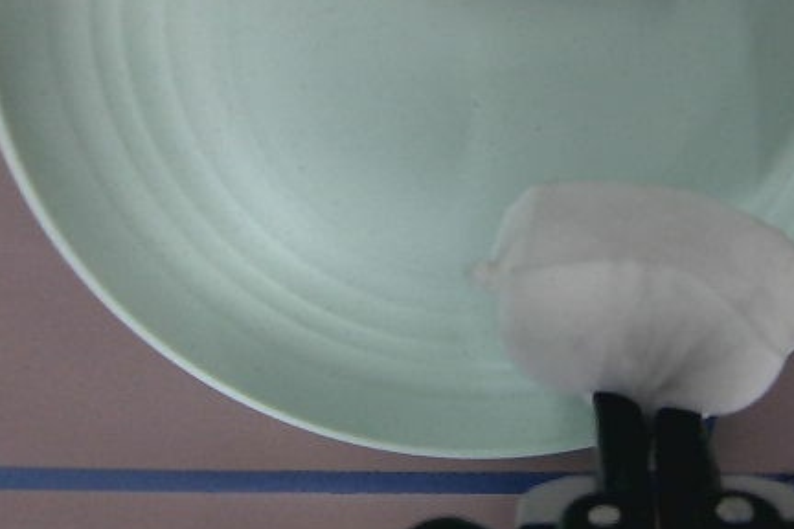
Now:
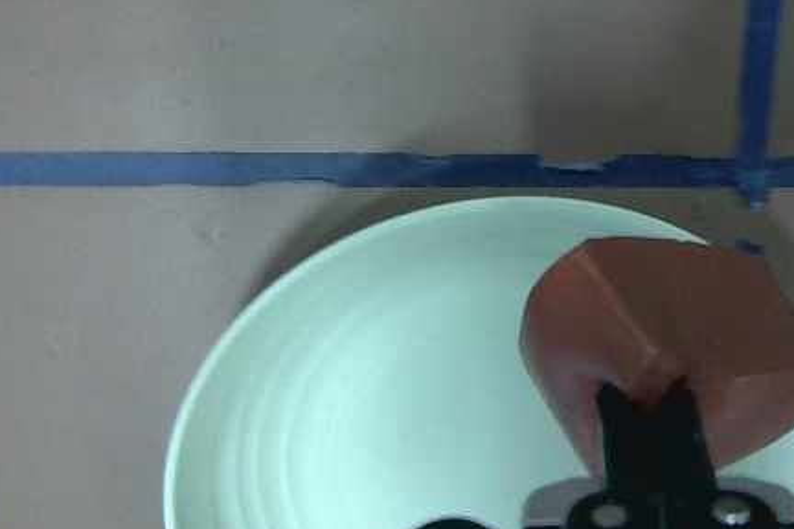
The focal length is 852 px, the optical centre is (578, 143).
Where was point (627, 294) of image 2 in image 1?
moved
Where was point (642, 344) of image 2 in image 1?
moved
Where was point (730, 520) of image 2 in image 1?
on the gripper
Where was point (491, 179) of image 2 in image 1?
out of view
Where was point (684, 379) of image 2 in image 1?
moved
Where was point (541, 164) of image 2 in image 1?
out of view
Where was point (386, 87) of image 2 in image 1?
out of view
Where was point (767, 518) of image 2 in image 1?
on the gripper
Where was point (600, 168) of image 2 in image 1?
out of view
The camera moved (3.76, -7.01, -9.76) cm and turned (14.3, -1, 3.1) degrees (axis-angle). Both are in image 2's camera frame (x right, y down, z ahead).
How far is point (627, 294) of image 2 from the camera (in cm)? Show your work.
Match in image 1: it moved, so can't triangulate
Estimated depth ≈ 14.2 cm
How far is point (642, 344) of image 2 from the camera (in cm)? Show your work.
Match in image 1: it moved, so can't triangulate
Estimated depth ≈ 13.5 cm
